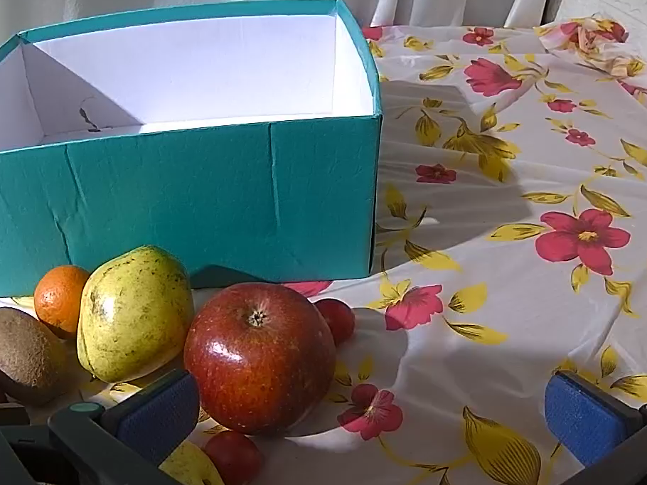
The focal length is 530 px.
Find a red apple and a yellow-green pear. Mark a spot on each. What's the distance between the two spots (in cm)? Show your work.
Red apple: at (258, 354), depth ≈ 21.5 cm
Yellow-green pear: at (136, 309), depth ≈ 23.0 cm
Difference in the image plane ≈ 6.4 cm
Depth difference = 23.0 - 21.5 = 1.5 cm
Total distance = sqrt(difference in the image plane^2 + depth difference^2) = sqrt(6.4^2 + 1.5^2) = 6.6 cm
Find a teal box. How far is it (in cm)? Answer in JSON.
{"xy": [219, 133], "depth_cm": 23.9}
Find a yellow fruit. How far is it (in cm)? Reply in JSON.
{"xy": [187, 464], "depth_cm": 18.3}
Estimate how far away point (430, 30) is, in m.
0.61
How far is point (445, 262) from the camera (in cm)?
33.6
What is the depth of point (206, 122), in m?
0.45
